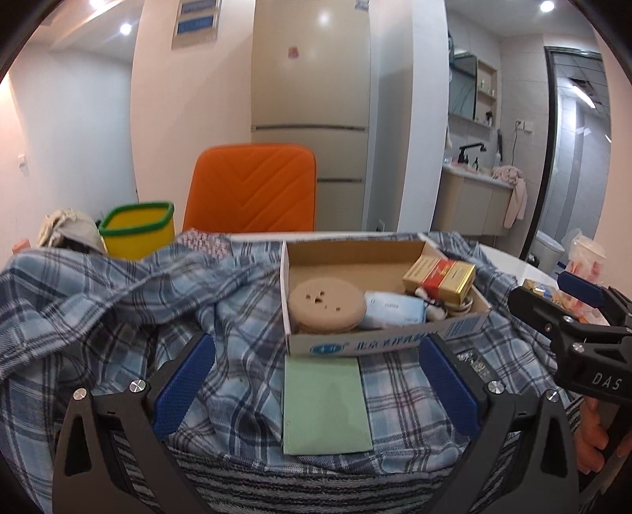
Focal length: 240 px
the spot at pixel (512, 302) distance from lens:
11.3 cm.
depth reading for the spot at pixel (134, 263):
23.7 cm.
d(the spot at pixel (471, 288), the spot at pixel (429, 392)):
15.6 cm.
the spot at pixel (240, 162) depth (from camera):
52.5 cm.
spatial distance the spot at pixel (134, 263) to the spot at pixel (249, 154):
38.5 cm.
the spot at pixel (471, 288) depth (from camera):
27.0 cm.
